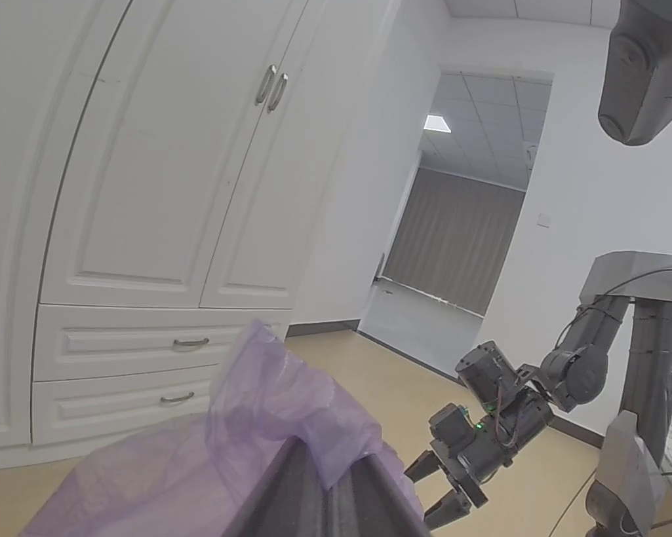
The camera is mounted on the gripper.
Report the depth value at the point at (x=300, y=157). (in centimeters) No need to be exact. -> 97
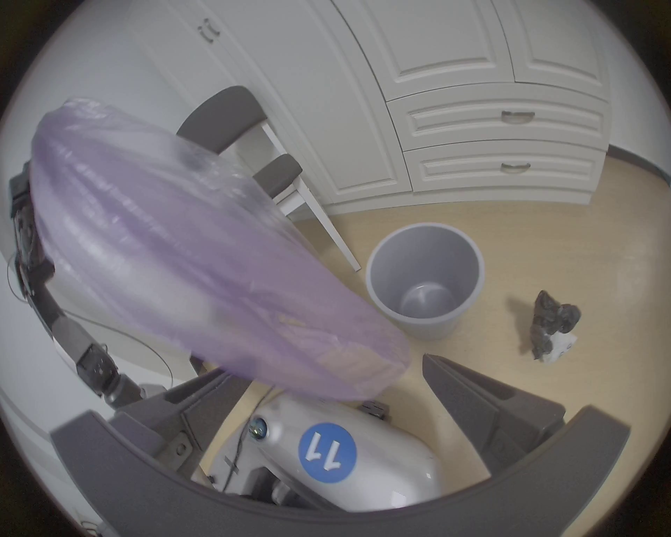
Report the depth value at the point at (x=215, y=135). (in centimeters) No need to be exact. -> 51
